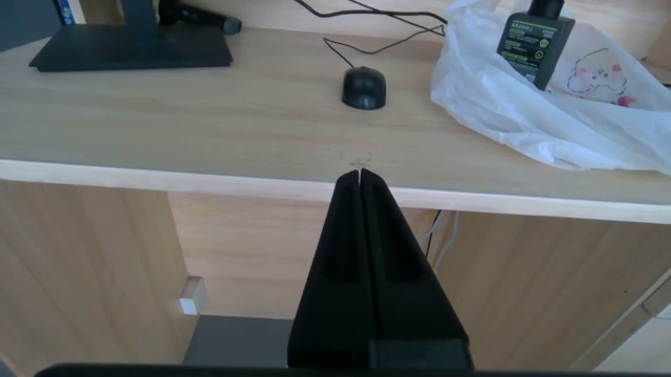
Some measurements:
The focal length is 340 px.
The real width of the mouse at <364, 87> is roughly 5.1 centimeters.
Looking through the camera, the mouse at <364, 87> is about 40.3 centimeters away.
